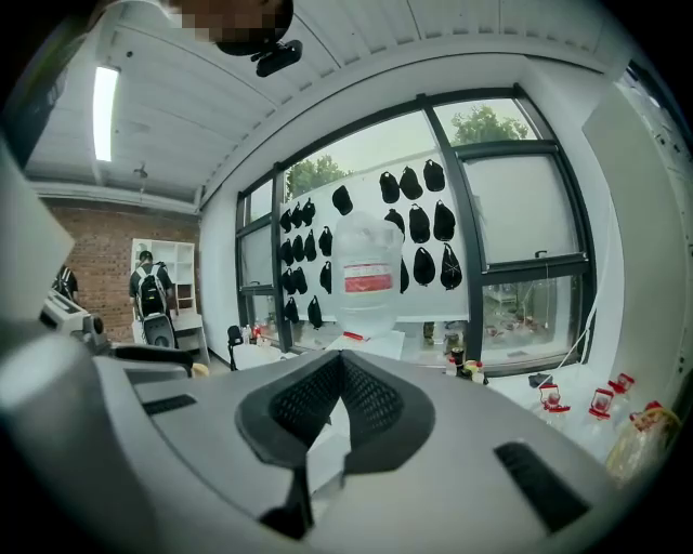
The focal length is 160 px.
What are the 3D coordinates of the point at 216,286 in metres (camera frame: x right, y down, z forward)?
(-1.803, 0.182, 1.917)

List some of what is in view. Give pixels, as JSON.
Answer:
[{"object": "large clear bottle", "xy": [368, 275]}]

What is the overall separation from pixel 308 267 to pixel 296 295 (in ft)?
1.060

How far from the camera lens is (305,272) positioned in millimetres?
1525

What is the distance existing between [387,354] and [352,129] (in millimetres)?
1811

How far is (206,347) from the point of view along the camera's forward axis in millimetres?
1875

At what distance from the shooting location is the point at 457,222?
903mm

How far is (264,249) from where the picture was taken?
5.852 ft

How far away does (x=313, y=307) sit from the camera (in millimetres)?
1451

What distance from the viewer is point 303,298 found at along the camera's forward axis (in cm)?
154.3

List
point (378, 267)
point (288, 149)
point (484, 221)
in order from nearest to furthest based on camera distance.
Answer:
point (378, 267) → point (484, 221) → point (288, 149)

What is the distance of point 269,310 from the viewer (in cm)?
183.8

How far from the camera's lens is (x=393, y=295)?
0.614 m

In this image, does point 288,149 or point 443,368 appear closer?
point 443,368

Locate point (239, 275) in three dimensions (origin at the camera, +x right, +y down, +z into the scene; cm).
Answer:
(-148.2, 3.2, 205.0)

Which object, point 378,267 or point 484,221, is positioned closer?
point 378,267

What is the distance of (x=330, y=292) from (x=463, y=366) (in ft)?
3.607

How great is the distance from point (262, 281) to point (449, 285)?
1.844 meters
